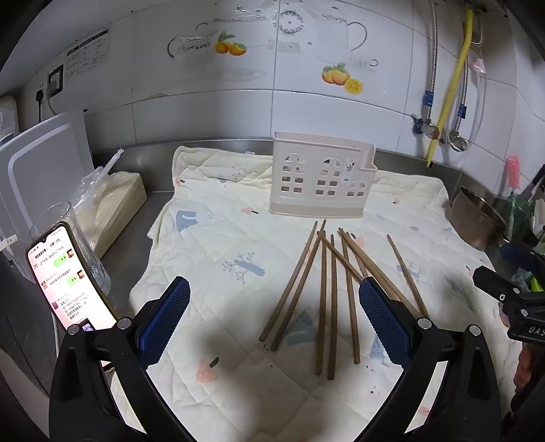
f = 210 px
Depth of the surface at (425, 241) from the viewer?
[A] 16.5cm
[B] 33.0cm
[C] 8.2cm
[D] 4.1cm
B
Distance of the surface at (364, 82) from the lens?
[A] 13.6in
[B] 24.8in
A
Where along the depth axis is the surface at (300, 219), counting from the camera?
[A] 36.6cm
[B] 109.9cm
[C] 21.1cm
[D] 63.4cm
A
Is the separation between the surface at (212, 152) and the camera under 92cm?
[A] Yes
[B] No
A
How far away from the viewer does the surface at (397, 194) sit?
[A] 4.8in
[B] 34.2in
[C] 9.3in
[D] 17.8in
D
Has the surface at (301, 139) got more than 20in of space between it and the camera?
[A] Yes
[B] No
B
